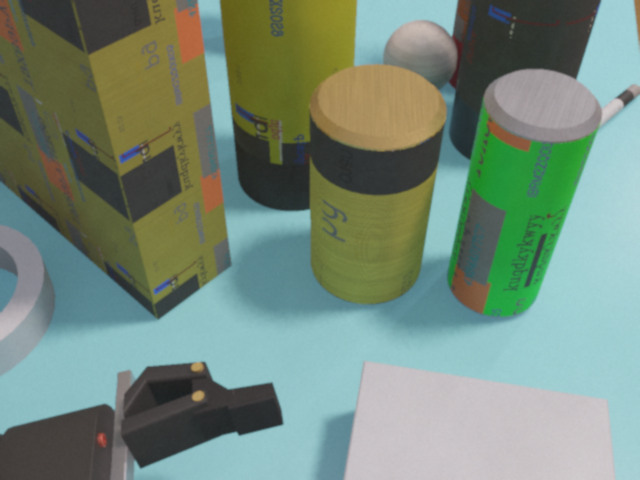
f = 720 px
Check: the ball at 423,51 nearer than 0.4m to camera? Reply YES or NO.
Answer: NO
Check: the can at 520,188 nearer than 0.42m to camera? Reply YES or NO.
Answer: YES
Check: point 53,463 nearer than 0.2m to camera? Reply YES or NO.
Answer: NO
